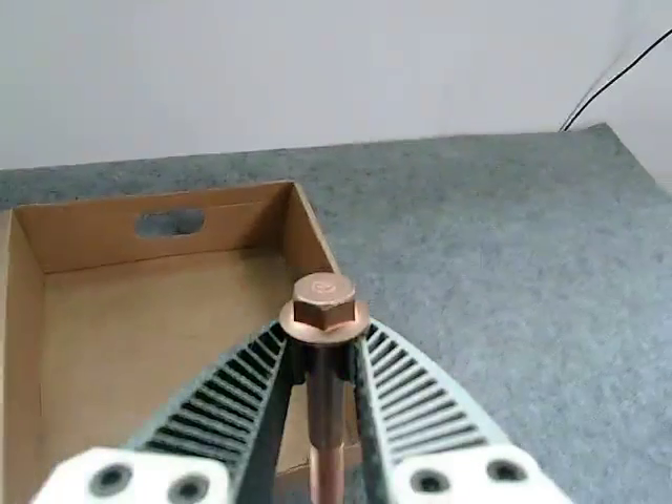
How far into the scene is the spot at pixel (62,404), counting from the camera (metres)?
0.271 m

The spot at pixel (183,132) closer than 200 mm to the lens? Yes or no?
no

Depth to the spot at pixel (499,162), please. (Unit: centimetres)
54.0 cm

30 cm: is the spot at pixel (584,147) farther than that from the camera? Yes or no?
yes

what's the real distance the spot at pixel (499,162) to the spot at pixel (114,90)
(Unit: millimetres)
396 mm

